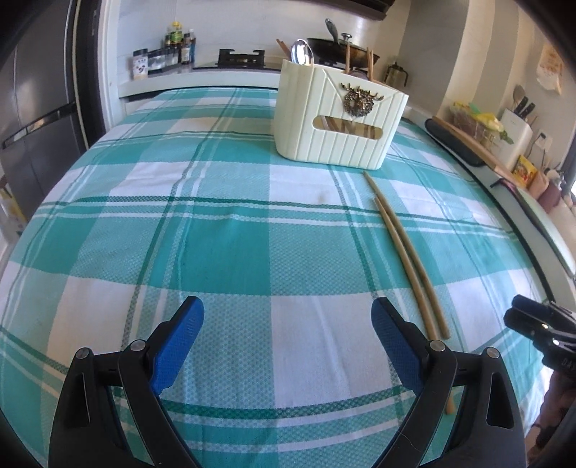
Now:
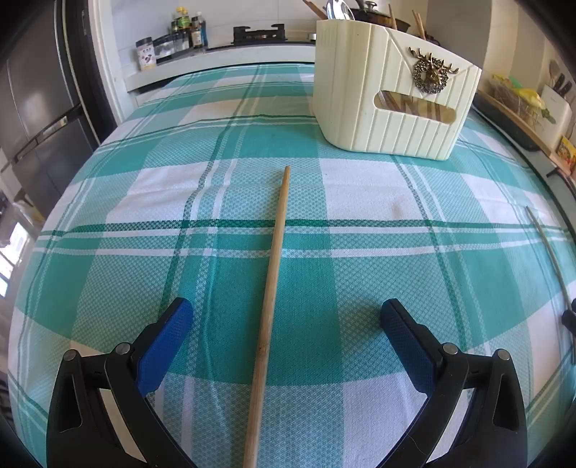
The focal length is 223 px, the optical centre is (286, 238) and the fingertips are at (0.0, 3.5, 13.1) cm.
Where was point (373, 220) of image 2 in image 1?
[301, 203]
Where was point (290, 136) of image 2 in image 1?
[251, 149]
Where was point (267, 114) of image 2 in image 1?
[237, 131]
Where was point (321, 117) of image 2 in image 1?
[277, 135]
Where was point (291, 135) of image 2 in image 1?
[252, 147]
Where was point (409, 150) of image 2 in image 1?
[342, 161]
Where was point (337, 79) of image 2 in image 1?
[288, 106]
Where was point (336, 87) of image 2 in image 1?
[287, 113]
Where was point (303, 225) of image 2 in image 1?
[251, 203]
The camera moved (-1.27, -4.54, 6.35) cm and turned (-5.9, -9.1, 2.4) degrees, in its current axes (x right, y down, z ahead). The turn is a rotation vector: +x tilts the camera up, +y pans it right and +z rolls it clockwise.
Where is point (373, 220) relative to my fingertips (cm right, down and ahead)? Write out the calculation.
In image 1: (301, 203)
Lens distortion: small
With the camera's turn undone = (301, 203) rotated by (5.9, 9.1, -2.4) degrees = (336, 176)
Shift in y = 176 - 220 = -44 px
Pixels from centre = 176 - 238 = -62 px
Depth = (focal length * move down - pixels from centre * move ahead) / shift = (223 * (-4.54) - (-62) * 6.35) / (-44) = (-1012.42 - (-393.7)) / (-44) = -618.72 / (-44) = 14.1 cm
Right of the camera ~ 5.8 cm
Down from the camera ~ -1.2 cm
Offset = (right, down, depth) - fingertips = (5.8, -1.2, 14.1) - (0.0, 3.5, 13.1) = (5.8, -4.7, 1.0) cm
Between the fingers? no
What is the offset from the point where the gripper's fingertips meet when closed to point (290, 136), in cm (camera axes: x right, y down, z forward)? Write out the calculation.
In image 1: (251, 149)
Lens distortion: small
With the camera's turn undone = (251, 149) rotated by (5.9, 9.1, -2.4) degrees = (282, 123)
Shift in y = 123 - 136 = -13 px
Pixels from centre = 123 - 238 = -115 px
Depth = (focal length * move down - pixels from centre * move ahead) / shift = (223 * (-4.54) - (-115) * 6.35) / (-13) = (-1012.42 - (-730.25)) / (-13) = -282.17 / (-13) = 21.7 cm
Right of the camera ~ 0.4 cm
Down from the camera ~ -10.7 cm
Offset = (right, down, depth) - fingertips = (0.4, -10.7, 21.7) - (0.0, 3.5, 13.1) = (0.4, -14.2, 8.6) cm
Between the fingers? no
